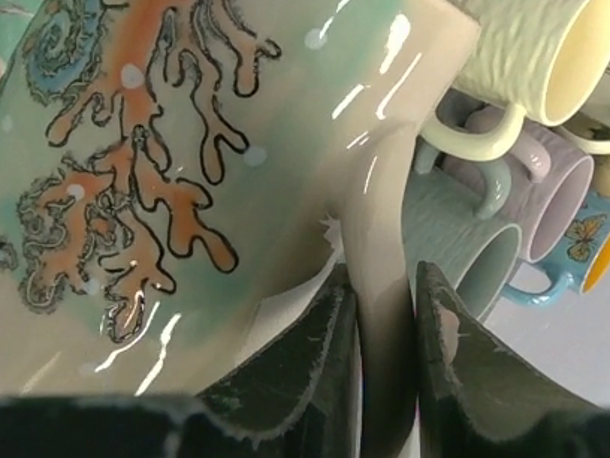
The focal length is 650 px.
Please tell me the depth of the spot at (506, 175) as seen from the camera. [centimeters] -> It's 36.9 centimetres away.
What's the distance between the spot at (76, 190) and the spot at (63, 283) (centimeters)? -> Approximately 1.9 centimetres.
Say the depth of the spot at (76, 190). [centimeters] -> Maybe 13.6 centimetres.
